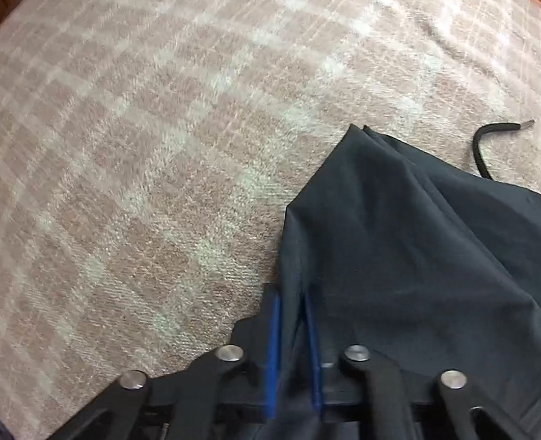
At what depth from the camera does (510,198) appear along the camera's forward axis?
0.391 feet

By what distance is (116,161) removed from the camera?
0.473 ft

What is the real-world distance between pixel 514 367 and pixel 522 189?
0.304 feet

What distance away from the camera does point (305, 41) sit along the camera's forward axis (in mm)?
154

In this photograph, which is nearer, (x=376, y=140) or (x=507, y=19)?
(x=376, y=140)

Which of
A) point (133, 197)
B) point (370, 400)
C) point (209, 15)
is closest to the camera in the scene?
point (370, 400)

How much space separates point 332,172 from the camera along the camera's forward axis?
5.21 inches

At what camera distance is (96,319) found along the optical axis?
12.7 cm

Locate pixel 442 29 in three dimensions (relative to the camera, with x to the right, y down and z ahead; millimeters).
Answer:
(113, -125, 154)

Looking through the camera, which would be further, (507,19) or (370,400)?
(507,19)

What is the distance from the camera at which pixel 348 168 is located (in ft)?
0.429

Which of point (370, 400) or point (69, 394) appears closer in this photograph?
point (370, 400)

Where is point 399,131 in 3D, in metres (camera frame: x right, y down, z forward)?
(0.063, -0.043, 0.139)

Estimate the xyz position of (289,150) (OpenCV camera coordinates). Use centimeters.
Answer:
(0.8, -3.2, 14.0)

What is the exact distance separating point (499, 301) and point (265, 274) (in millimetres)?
110

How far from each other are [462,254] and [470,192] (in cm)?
3.0

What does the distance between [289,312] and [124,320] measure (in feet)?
0.250

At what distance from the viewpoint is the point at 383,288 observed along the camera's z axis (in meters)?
0.120

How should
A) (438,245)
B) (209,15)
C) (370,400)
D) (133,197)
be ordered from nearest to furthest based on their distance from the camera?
(370,400) → (438,245) → (133,197) → (209,15)

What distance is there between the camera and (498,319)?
0.112 m

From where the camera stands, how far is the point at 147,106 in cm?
15.0

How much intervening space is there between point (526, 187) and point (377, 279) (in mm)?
108

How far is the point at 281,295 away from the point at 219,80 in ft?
0.367
